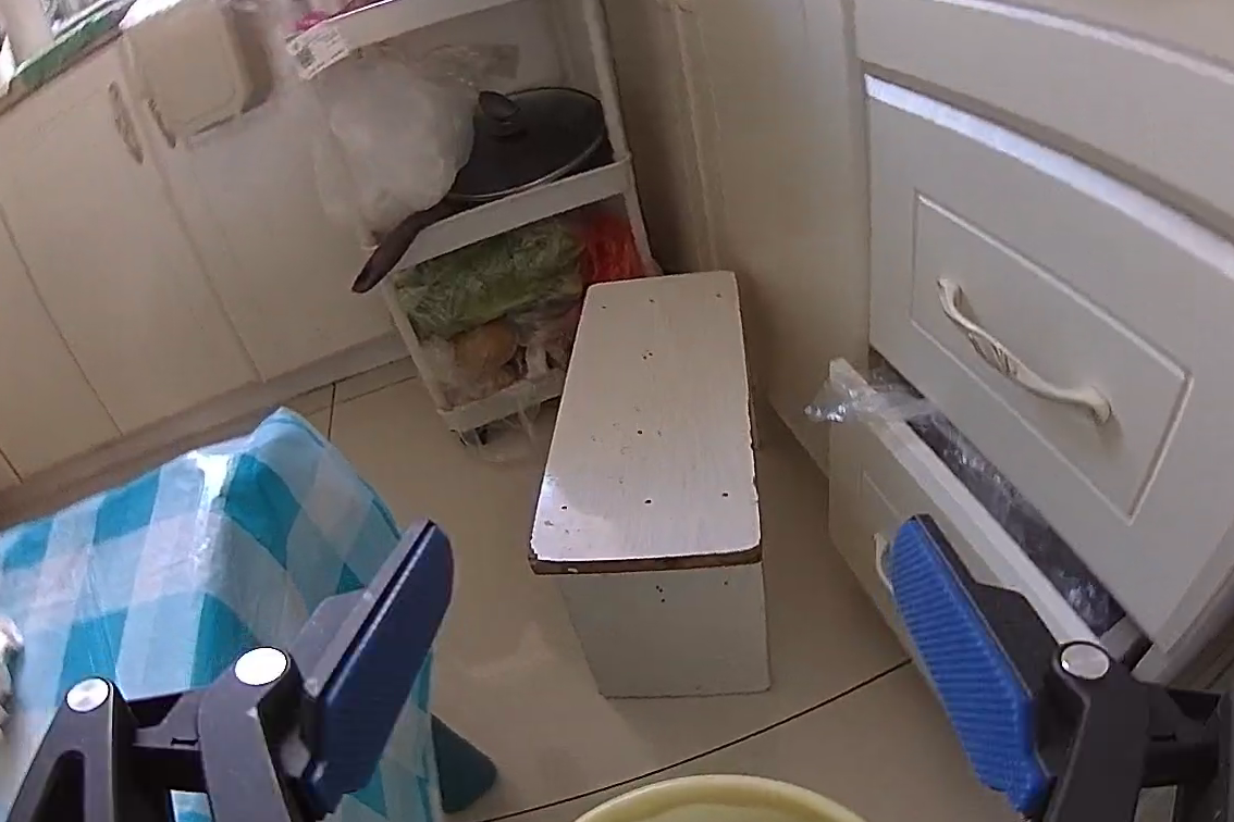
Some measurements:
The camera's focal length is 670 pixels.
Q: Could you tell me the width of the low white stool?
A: 16.6 cm.
